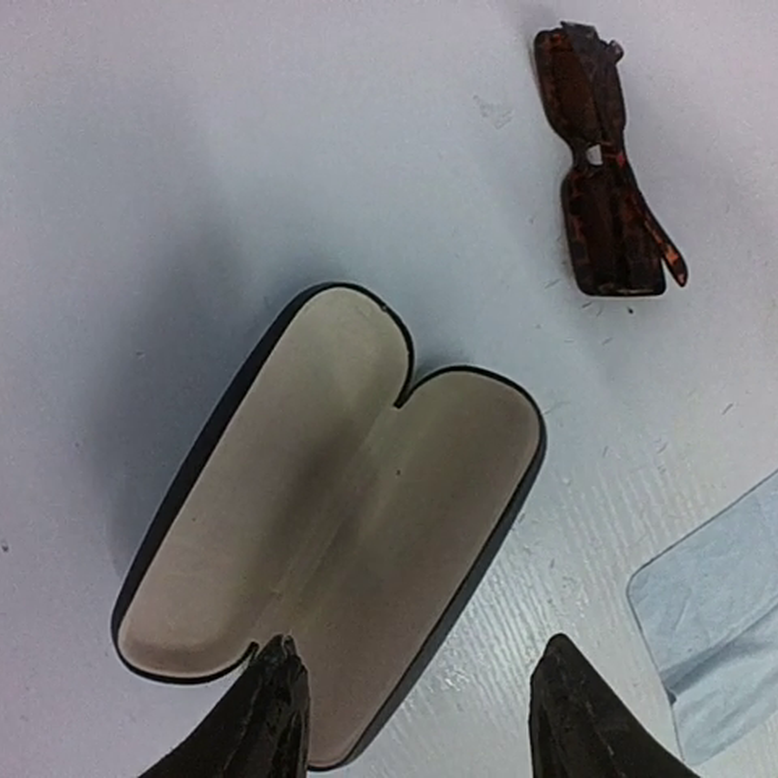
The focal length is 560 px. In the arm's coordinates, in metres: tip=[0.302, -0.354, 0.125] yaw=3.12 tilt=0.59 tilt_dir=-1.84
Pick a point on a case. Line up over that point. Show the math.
Case: pixel (341, 503)
Going straight down, the gripper lands at: (378, 563)
Error right in the image ≈ -0.013 m
Error up in the image ≈ 0.021 m
Image right, in the arm's axes = (cos(yaw), sin(yaw)) = (cos(3.12), sin(3.12)) = (-1.000, 0.022)
Image up, in the arm's axes = (-sin(yaw), cos(yaw)) = (-0.022, -1.000)
Move = error right * image right + error up * image up = -0.013 * (-1.000, 0.022) + 0.021 * (-0.022, -1.000) = (0.013, -0.021) m
Target = tip + move = (0.302, -0.354) + (0.013, -0.021) = (0.315, -0.375) m
Distance to move = sqrt(0.013^2 + (-0.021)^2) = 0.025 m
Lined up before moving (within 0.02 m)? 0.025 >= 0.02, so no
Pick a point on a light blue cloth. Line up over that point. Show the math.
Light blue cloth: pixel (744, 608)
Going straight down, the gripper lands at: (378, 563)
Error right in the image ≈ 0.181 m
Error up in the image ≈ -0.043 m
Image right, in the arm's axes = (cos(yaw), sin(yaw)) = (cos(3.12), sin(3.12)) = (-1.000, 0.022)
Image up, in the arm's axes = (-sin(yaw), cos(yaw)) = (-0.022, -1.000)
Move = error right * image right + error up * image up = 0.181 * (-1.000, 0.022) + (-0.043) * (-0.022, -1.000) = (-0.180, 0.047) m
Target = tip + move = (0.302, -0.354) + (-0.180, 0.047) = (0.122, -0.307) m
Distance to move = sqrt((-0.180)^2 + 0.047^2) = 0.186 m
Lined up before moving (within 0.02 m)? 0.186 >= 0.02, so no
